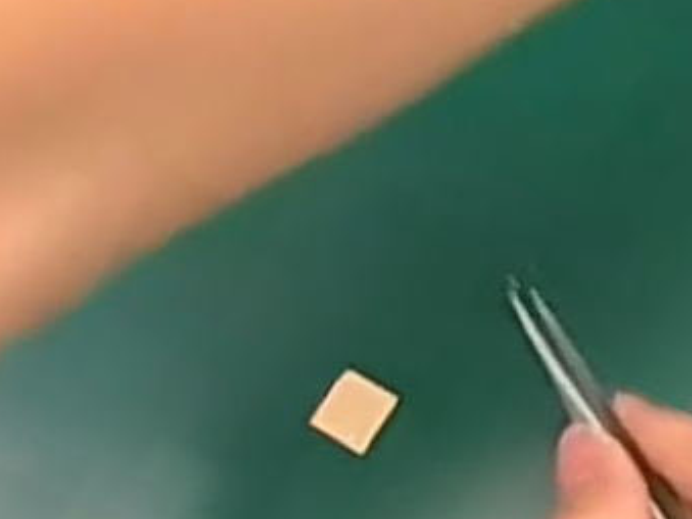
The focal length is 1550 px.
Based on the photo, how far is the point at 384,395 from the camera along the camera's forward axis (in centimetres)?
37.5

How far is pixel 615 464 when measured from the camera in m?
0.309

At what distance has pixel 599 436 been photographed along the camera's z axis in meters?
0.316

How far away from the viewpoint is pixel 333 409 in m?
0.376

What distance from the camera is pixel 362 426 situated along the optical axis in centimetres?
37.3
